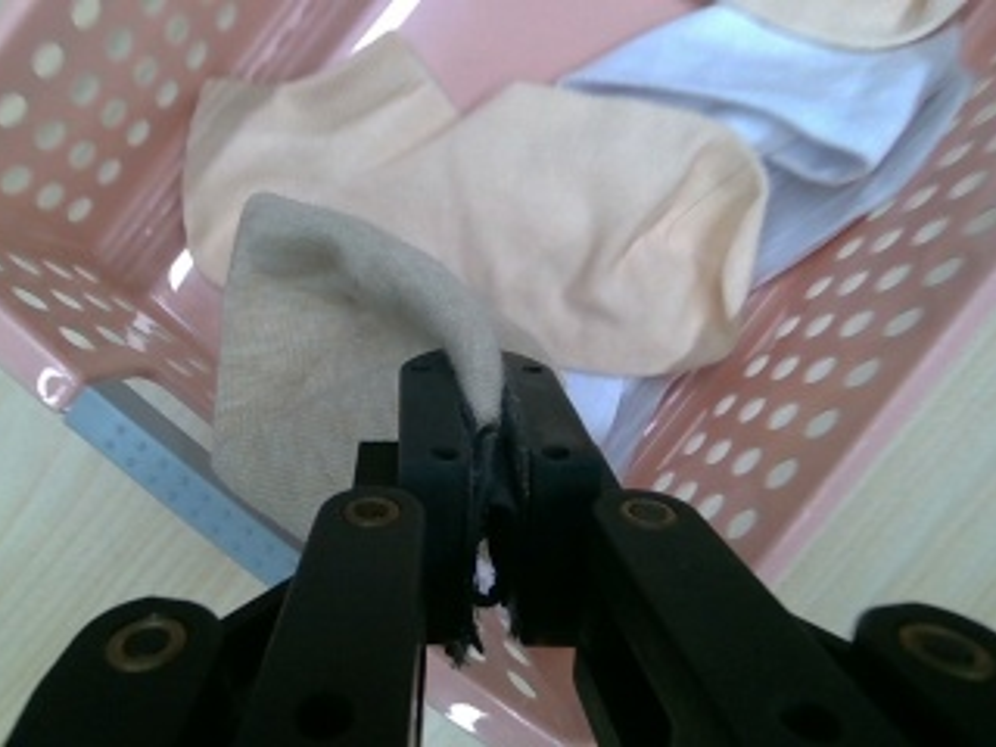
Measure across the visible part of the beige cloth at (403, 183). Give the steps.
Real size ≈ 17.6 cm
Edge pixels: (191, 132), (750, 268)
Size in pixels = √((750 − 191)² + (268 − 132)²) = 575 px
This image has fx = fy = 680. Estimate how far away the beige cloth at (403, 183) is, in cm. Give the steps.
Depth = focal length × real size / size in pixels = 680 × 17.6 / 575 = 20.8 cm
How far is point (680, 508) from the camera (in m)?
0.075
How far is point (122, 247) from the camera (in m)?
0.227
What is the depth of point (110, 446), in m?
0.148
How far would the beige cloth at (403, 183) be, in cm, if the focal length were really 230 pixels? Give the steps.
Depth = focal length × real size / size in pixels = 230 × 17.6 / 575 = 7.0 cm
